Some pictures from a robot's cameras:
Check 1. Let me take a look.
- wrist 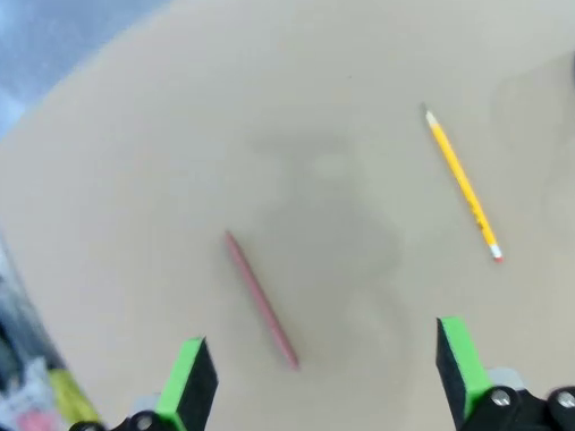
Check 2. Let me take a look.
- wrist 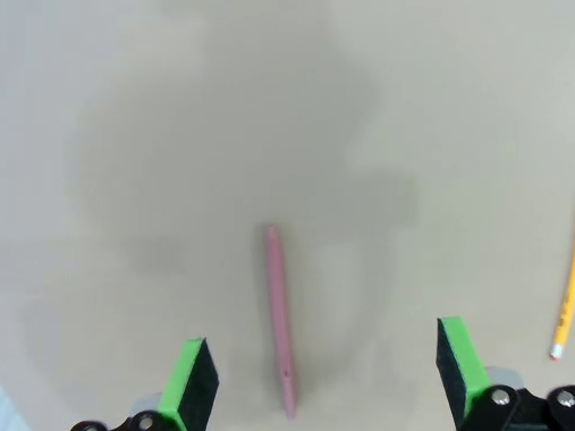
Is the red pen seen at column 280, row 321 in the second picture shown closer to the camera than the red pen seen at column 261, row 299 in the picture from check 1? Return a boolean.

true

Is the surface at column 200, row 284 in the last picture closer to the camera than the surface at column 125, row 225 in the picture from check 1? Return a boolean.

true

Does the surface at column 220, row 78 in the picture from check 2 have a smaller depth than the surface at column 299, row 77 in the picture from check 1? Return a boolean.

true

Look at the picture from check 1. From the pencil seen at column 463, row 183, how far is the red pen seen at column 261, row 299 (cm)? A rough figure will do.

21 centimetres

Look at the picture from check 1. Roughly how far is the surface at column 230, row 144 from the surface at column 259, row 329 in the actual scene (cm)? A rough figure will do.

17 centimetres

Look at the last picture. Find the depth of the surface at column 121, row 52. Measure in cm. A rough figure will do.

18 centimetres

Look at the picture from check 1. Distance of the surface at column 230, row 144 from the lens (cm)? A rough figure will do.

37 centimetres

